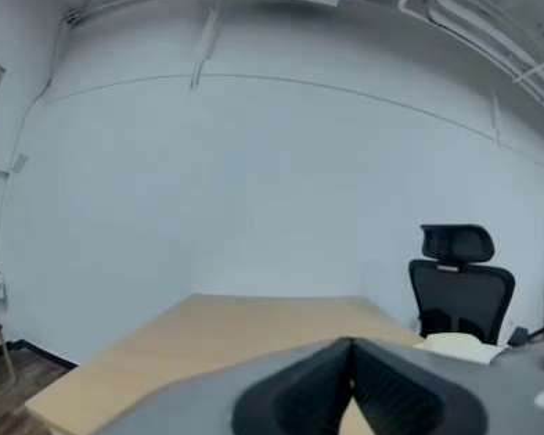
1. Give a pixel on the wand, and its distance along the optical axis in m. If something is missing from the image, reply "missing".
missing
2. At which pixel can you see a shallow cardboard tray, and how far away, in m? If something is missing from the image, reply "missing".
missing
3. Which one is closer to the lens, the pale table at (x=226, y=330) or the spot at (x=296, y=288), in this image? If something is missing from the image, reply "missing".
pale table at (x=226, y=330)
